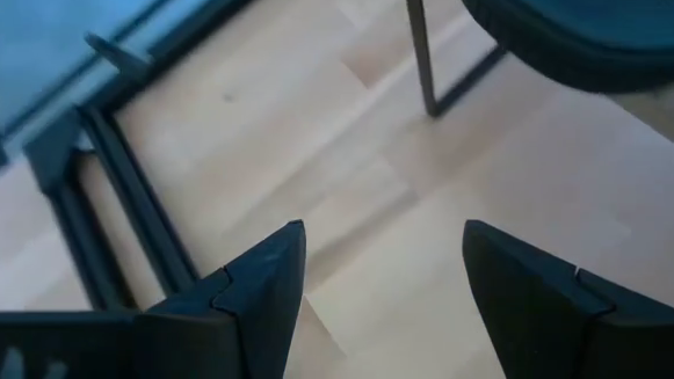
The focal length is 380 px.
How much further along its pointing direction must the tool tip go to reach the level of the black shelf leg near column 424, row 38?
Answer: The black shelf leg near column 424, row 38: 9.8 cm.
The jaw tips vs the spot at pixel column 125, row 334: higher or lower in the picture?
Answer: In the picture, the jaw tips appear higher than the spot at pixel column 125, row 334.
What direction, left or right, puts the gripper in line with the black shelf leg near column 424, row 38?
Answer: Right, that's it.
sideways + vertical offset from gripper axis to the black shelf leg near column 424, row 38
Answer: It's 3.0 cm right and 5.5 cm up in the gripper's frame.
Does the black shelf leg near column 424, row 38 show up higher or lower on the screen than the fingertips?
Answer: The black shelf leg near column 424, row 38 is higher in the picture.
